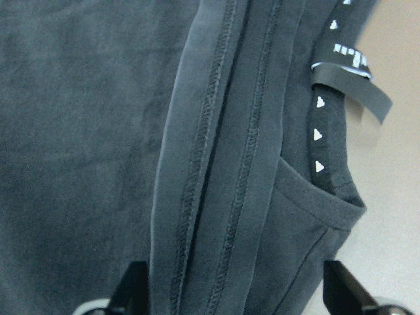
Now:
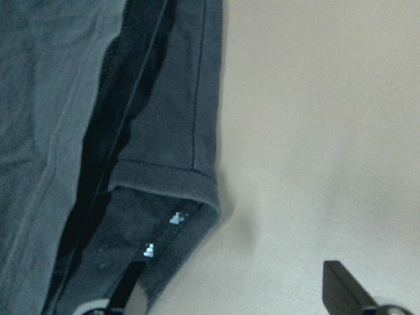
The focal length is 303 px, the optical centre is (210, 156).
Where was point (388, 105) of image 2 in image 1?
out of view
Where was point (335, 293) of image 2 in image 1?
on the gripper
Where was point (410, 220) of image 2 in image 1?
out of view
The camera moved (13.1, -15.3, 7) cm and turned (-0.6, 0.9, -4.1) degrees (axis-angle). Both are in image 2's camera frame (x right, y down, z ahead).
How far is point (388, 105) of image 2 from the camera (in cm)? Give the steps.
In image 1: out of view, so can't triangulate
Estimated depth ~ 21.3 cm
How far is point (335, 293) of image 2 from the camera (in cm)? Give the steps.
In image 1: it moves with the camera, so can't triangulate
Estimated depth ~ 12.3 cm
